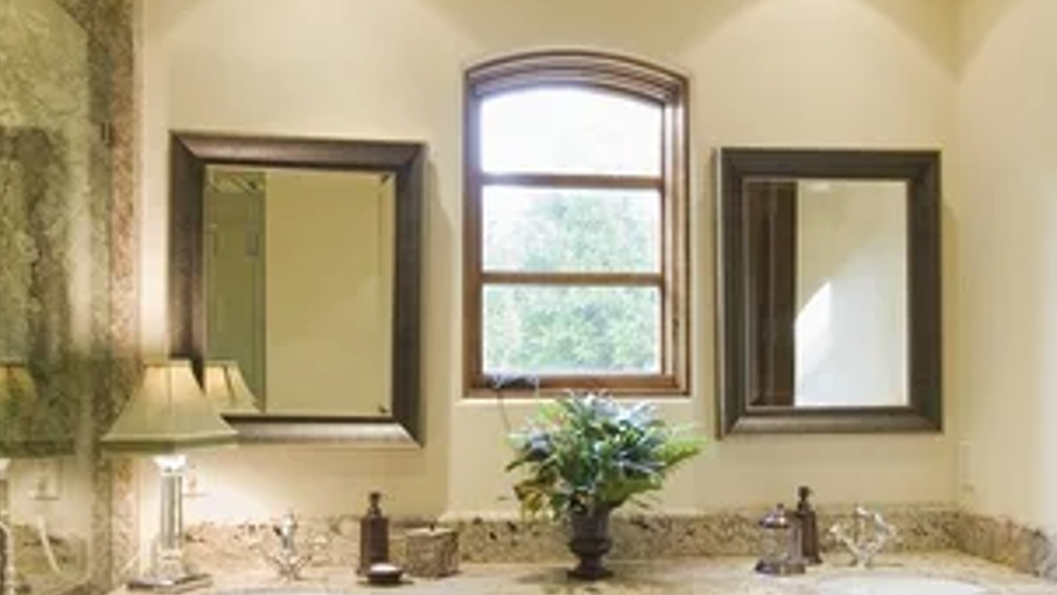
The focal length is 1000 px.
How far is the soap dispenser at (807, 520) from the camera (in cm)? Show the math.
Endpoints: (800, 485), (814, 564)
Actual size ≈ 20.3 cm
Size in the image = sqrt((814 - 800)^2 + (564 - 485)^2) = 80 px
Depth = focal length * actual size / size in the image = 1000 * 20.3 / 80 = 253.8 cm
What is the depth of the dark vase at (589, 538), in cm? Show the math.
Endpoints: (589, 505), (589, 582)
Actual size ≈ 18.5 cm
Size in the image = 582 - 505 = 77 px
Depth = focal length * actual size / size in the image = 1000 * 18.5 / 77 = 240.3 cm
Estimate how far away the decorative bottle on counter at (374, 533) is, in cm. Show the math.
Endpoints: (372, 491), (369, 574)
Actual size ≈ 20.0 cm
Size in the image = sqrt((372 - 369)^2 + (574 - 491)^2) = 83 px
Depth = focal length * actual size / size in the image = 1000 * 20.0 / 83 = 241.0 cm
